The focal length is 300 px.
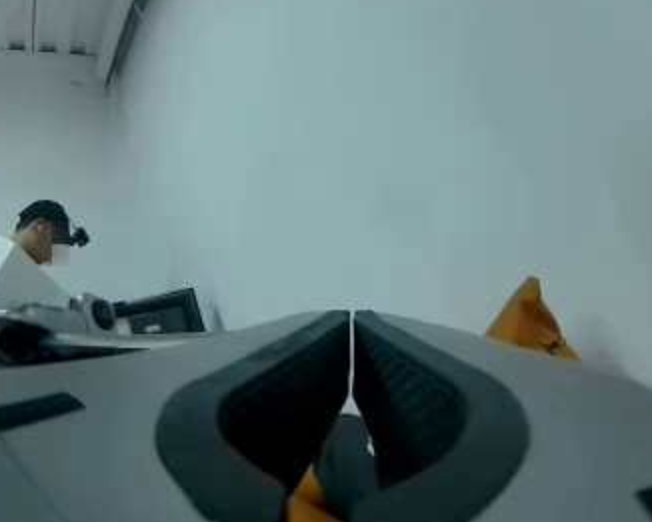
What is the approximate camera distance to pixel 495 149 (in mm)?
365

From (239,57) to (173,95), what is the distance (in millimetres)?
557

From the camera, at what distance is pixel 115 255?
187.5 cm

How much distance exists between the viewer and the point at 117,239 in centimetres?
189.0

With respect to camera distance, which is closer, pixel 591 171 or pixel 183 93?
pixel 591 171

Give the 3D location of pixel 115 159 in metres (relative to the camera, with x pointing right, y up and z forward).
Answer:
(-1.559, 0.636, 1.904)

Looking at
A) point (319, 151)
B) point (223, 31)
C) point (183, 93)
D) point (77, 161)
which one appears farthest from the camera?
point (77, 161)

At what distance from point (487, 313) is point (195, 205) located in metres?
1.02

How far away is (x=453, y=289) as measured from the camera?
48.0cm

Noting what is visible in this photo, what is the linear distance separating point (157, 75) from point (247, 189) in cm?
100.4

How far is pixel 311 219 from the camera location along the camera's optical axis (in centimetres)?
66.6

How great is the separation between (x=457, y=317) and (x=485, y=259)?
11.5cm

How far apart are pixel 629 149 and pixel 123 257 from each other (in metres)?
2.40

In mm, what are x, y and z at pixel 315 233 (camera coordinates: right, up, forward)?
(-25, 60, 669)

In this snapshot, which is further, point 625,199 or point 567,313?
point 567,313

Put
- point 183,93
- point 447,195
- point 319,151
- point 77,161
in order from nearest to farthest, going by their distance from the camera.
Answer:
point 447,195, point 319,151, point 183,93, point 77,161

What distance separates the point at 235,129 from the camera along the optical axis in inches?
31.54

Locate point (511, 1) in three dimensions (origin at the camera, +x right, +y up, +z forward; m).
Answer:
(0.260, 0.343, 0.265)

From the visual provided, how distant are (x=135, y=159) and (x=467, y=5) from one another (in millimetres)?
1943

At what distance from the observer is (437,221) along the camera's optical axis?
46.5 cm

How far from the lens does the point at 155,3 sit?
114.9cm

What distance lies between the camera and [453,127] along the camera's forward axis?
0.40 m

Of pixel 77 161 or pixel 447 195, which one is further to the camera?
pixel 77 161
